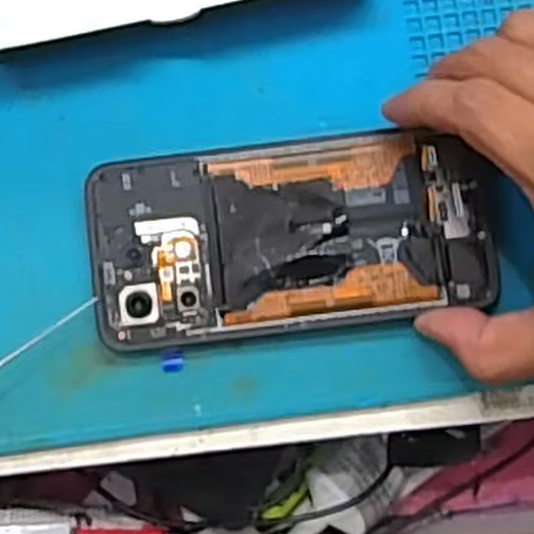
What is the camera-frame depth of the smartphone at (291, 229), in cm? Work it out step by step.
Edge pixels: (90, 262), (488, 216)
True size parallel to the image plane ≈ 16.1 cm
Size in the image = sqrt((488 - 90)^2 + (262 - 216)^2) = 401 px
Focal length ≈ 880 px
Distance from the camera = focal length * true size / size in the image = 880 * 16.1 / 401 = 35.3 cm
